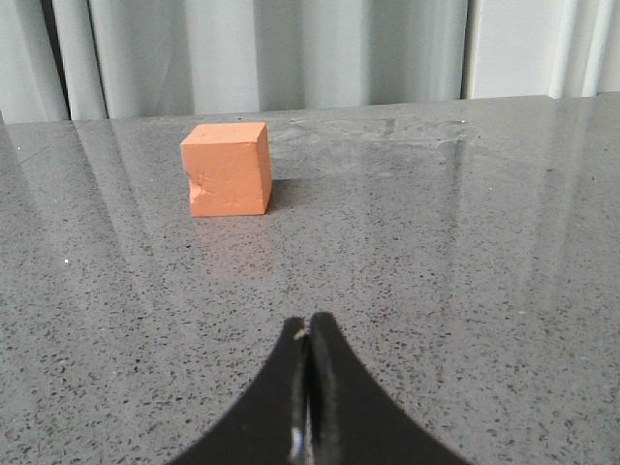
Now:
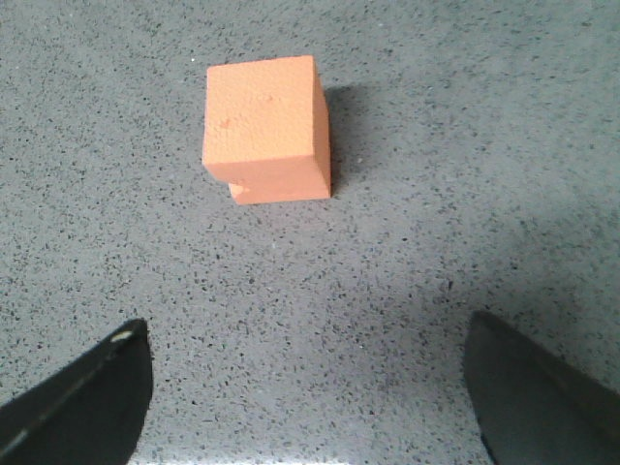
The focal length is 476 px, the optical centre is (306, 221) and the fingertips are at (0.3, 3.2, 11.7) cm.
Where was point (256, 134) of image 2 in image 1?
[220, 137]
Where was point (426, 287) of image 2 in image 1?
[329, 247]
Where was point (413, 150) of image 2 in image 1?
[328, 198]
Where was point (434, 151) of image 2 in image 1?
[342, 199]
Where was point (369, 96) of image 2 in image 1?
[302, 182]
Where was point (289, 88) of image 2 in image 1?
[247, 128]
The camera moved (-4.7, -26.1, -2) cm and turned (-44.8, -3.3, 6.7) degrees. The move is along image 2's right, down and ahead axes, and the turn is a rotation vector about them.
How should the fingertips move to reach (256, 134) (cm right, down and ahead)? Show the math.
Match in image 1: (220, 137)
Lens distortion: small
With the camera's turn undone = (220, 137) rotated by (44.8, 3.3, -6.7) degrees = (153, -423)
Parallax in y = -423 - 134 = -557 px
Pixels from centre = -423 - 221 = -644 px
Depth = (focal length * move down - pixels from centre * move ahead) / parallax = (476 * (-26.1) - (-644) * (-2)) / (-557) = (-12423.6 - 1288) / (-557) = -13711.6 / (-557) = 24.6 cm
Right of the camera = (x - centre x) * depth / focal length = (256 - 306) * 24.6 / 476 = -2.6 cm
Down from the camera = (y - centre y) * depth / focal length = (134 - 221) * 24.6 / 476 = -4.5 cm
From the fingertips = (right, down, depth) - fingertips = (-2.6, -4.5, 24.6) - (0.3, 3.2, 11.7) = (-2.9, -7.7, 12.9) cm
If I closed now, would that point be between the fingertips? no
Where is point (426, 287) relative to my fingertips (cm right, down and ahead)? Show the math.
Match in image 1: (329, 247)
Lens distortion: small
With the camera's turn undone = (329, 247) rotated by (44.8, 3.3, -6.7) degrees = (347, -210)
Parallax in y = -210 - 287 = -497 px
Pixels from centre = -210 - 221 = -431 px
Depth = (focal length * move down - pixels from centre * move ahead) / parallax = (476 * (-26.1) - (-431) * (-2)) / (-497) = (-12423.6 - 862) / (-497) = -13285.6 / (-497) = 26.7 cm
Right of the camera = (x - centre x) * depth / focal length = (426 - 306) * 26.7 / 476 = 6.7 cm
Down from the camera = (y - centre y) * depth / focal length = (287 - 221) * 26.7 / 476 = 3.7 cm
From the fingertips = (right, down, depth) - fingertips = (6.7, 3.7, 26.7) - (0.3, 3.2, 11.7) = (6.4, 0.5, 15.0) cm
If I closed now, would that point be between the fingertips? no
